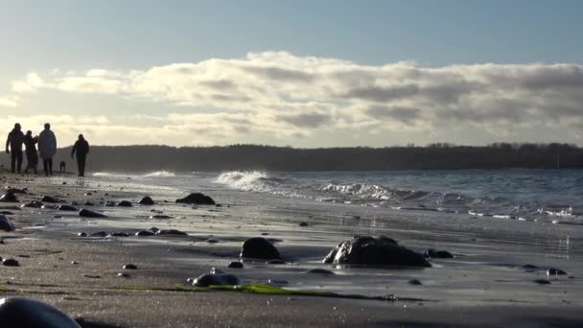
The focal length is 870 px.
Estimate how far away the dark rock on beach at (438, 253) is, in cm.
689.1
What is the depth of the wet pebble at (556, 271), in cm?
595.3
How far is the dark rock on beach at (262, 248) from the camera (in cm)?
619.5
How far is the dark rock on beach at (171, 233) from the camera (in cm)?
786.7
